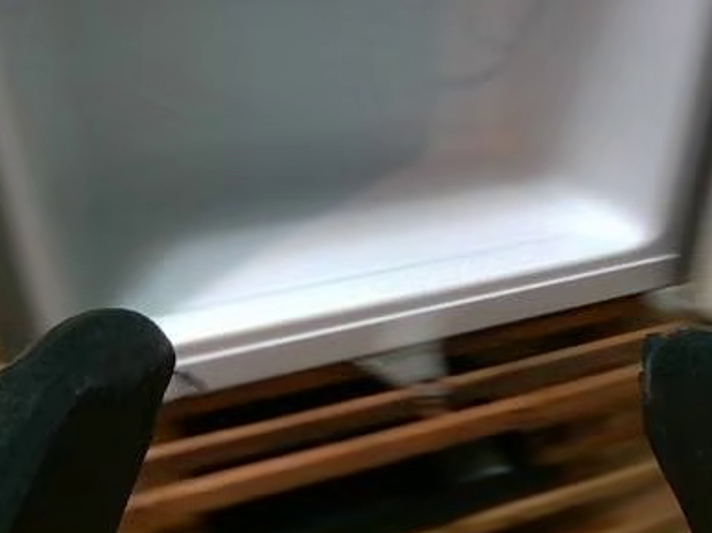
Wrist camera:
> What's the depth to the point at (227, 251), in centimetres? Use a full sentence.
From where the picture was taken, the point at (227, 251) is about 46.1 centimetres away.
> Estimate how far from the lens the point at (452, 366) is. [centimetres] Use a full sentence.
The point at (452, 366) has a depth from the camera of 45.2 centimetres.
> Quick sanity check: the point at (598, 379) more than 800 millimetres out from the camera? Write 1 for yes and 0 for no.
0
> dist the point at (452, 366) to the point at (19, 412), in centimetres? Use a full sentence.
The direct distance between the point at (452, 366) and the point at (19, 412) works out to 39.7 centimetres.
